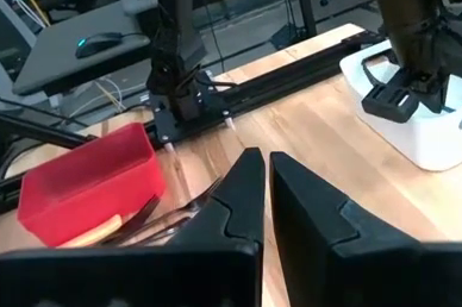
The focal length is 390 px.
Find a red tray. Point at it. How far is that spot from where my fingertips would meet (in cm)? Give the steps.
Where the fingertips would meet: pixel (274, 163), depth ≈ 10.9 cm
Red tray: pixel (61, 188), depth ≈ 58.0 cm
Forward = object depth − fingertip depth = 58.0 − 10.9 = 47.1 cm
Right of the fingertips ≈ -27.7 cm
Down from the fingertips ≈ 11.9 cm
Distance = √(forward² + right² + down²) = √(47.1² + (-27.7)² + 11.9²) = 55.9 cm
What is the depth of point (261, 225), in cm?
6.5
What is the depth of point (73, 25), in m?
1.370
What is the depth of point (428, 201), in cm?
41.1
